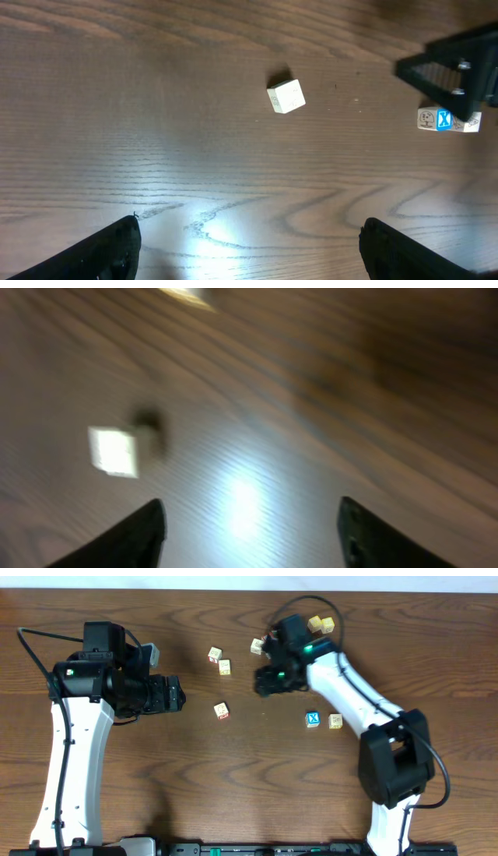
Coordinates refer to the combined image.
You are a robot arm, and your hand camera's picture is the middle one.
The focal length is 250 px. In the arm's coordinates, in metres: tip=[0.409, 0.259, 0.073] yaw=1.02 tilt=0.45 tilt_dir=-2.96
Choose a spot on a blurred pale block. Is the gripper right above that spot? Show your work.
Blurred pale block: pixel (114, 450)
Spot straight below the gripper: (284, 466)
Gap right in the picture ≈ -0.116 m
Gap up in the picture ≈ 0.009 m
Picture right, in the arm's axes = (cos(yaw), sin(yaw)) = (cos(1.02), sin(1.02)) = (0.523, 0.852)
Picture up, in the arm's axes = (-sin(yaw), cos(yaw)) = (-0.852, 0.523)
Move = gap right × picture right + gap up × picture up = -0.116 × (0.523, 0.852) + 0.009 × (-0.852, 0.523) = (-0.068, -0.094) m
Goal = tip + move = (0.409, 0.259) + (-0.068, -0.094) = (0.341, 0.165) m
Length of the move = √((-0.068)² + (-0.094)²) = 0.116 m
Lined up (within 0.02 m)? 0.116 ≥ 0.02, so no
